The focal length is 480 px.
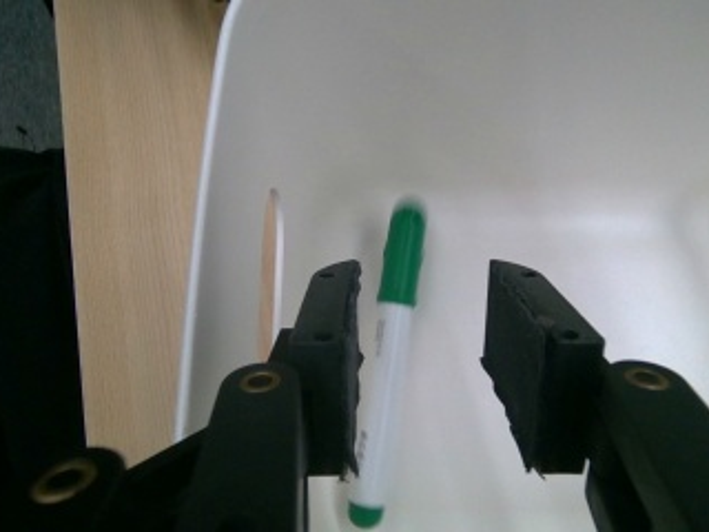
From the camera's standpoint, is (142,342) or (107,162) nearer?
(142,342)

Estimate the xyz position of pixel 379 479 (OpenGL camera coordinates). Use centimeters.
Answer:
(1.1, -9.1, -20.4)

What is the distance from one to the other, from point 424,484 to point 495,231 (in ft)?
0.400

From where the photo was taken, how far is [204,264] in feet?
0.286

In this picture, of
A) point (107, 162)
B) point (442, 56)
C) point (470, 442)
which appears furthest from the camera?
point (107, 162)

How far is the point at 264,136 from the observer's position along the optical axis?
0.124 meters

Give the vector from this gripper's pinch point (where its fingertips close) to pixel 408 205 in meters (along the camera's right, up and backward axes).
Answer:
(0.011, 0.035, -0.116)

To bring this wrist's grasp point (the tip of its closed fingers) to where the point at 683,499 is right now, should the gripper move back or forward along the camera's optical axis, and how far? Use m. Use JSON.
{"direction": "back", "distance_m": 0.065}

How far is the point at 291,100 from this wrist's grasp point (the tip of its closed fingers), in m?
0.068

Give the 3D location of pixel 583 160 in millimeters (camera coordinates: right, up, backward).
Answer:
(101, 46, -206)

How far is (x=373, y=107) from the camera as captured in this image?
166mm

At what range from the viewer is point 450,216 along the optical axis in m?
0.236

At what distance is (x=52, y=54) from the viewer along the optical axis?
105.2 centimetres

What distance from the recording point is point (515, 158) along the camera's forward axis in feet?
0.670

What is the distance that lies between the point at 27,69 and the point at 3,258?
987 mm

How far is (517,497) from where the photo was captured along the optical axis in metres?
0.204

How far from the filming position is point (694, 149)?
0.196 meters

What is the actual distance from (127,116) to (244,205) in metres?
0.196

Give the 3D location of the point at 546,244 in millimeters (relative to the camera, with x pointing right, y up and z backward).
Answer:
(95, 10, -233)

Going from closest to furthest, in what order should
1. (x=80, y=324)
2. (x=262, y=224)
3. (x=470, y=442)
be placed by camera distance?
(x=262, y=224), (x=470, y=442), (x=80, y=324)

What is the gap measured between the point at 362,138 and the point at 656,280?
0.163 meters

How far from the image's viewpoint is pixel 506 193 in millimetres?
230

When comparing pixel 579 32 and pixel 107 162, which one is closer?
pixel 579 32

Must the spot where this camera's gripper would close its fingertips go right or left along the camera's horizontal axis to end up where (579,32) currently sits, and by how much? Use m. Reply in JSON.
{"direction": "right", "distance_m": 0.051}

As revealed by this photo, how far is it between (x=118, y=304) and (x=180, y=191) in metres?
0.063

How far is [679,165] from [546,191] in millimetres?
58

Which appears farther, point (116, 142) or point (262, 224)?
point (116, 142)
